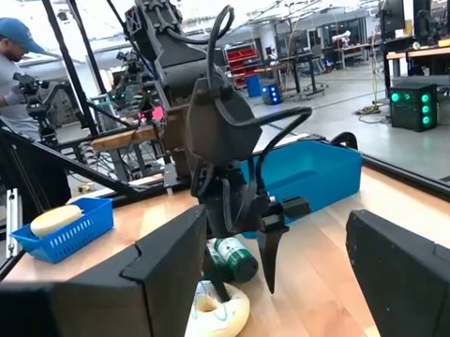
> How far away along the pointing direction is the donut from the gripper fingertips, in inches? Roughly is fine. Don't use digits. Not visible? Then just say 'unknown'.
Five inches
